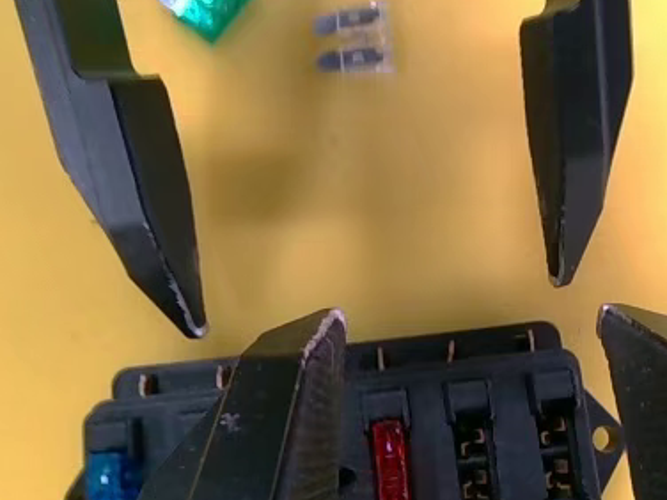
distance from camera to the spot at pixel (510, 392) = 12.7 cm
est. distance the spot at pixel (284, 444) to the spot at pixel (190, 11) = 12.7 cm
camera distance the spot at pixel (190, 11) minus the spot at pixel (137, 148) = 4.3 cm
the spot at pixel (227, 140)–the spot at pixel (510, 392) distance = 8.5 cm
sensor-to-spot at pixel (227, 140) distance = 16.3 cm
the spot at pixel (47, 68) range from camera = 12.1 cm
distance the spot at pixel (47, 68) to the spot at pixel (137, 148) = 1.9 cm
